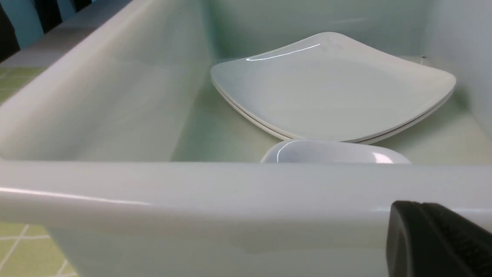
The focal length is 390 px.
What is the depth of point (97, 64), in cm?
27.4
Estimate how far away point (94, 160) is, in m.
0.26
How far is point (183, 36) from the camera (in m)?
0.46
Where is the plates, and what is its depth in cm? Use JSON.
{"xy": [331, 86], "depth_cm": 49.3}
